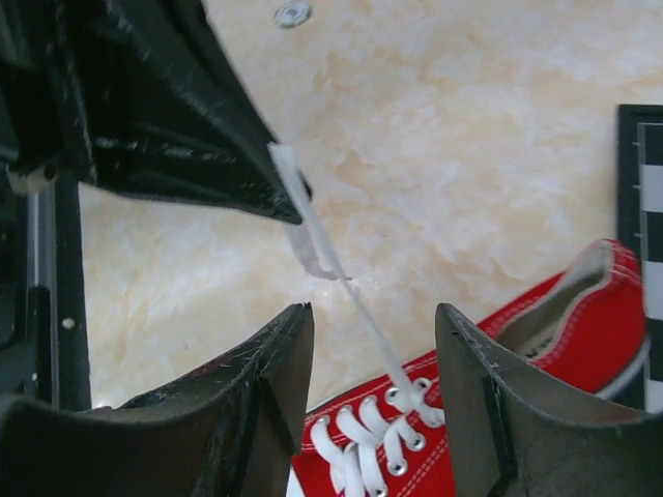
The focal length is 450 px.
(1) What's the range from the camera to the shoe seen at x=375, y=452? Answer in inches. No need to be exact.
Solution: 9 inches
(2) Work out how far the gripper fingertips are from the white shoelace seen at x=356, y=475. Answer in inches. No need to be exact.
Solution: 5 inches
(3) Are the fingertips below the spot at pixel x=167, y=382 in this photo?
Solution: no
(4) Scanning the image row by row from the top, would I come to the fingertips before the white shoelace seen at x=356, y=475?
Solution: yes
